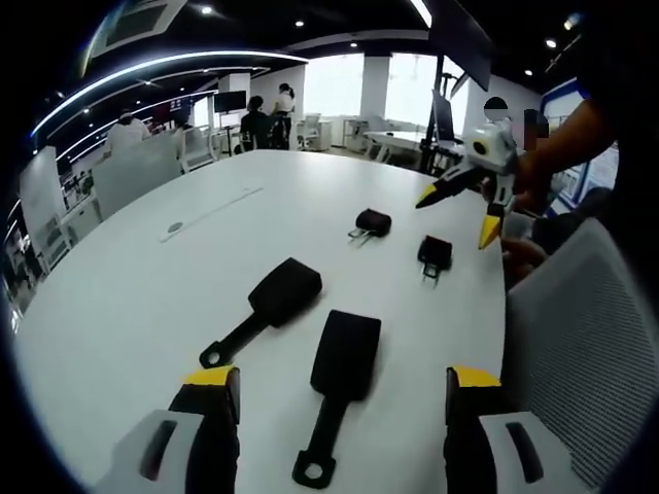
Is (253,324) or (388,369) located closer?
(388,369)

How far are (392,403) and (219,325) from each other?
19.4 cm

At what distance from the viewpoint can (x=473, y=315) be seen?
228 millimetres

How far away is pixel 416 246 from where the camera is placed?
333mm

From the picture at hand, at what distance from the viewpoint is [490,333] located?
205 millimetres

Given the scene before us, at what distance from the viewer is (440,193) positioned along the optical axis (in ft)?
0.998

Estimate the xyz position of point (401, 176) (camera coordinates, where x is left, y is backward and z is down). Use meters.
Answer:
(-0.200, -0.636, -0.271)

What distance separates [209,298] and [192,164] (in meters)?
2.755

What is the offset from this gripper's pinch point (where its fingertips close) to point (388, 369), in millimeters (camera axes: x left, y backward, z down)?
(-44, -67, 43)

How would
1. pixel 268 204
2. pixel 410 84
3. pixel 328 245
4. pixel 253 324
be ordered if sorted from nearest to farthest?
pixel 253 324, pixel 328 245, pixel 268 204, pixel 410 84

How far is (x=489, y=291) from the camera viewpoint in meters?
0.257

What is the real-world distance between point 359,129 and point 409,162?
2363 millimetres

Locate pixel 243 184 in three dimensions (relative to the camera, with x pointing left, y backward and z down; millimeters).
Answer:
(268, -546, -217)

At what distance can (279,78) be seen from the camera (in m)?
4.092

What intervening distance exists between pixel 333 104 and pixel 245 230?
17.016 feet

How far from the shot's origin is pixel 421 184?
58.6cm

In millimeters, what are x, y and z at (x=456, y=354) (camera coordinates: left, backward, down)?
(-125, -190, 98)

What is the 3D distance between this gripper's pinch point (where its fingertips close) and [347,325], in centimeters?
7.1

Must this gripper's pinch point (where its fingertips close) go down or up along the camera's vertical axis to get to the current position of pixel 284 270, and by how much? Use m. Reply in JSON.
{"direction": "up", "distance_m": 0.049}

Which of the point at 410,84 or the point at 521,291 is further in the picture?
the point at 410,84

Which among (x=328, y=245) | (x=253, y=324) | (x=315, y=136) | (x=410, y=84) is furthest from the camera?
(x=315, y=136)

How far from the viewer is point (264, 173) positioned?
0.623 meters

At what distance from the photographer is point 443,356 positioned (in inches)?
7.46

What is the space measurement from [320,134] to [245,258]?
4.791m

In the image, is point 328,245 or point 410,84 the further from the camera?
point 410,84

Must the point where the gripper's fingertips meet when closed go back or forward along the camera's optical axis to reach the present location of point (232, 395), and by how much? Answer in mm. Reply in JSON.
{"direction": "back", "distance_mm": 43}

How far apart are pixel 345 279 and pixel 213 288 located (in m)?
0.174
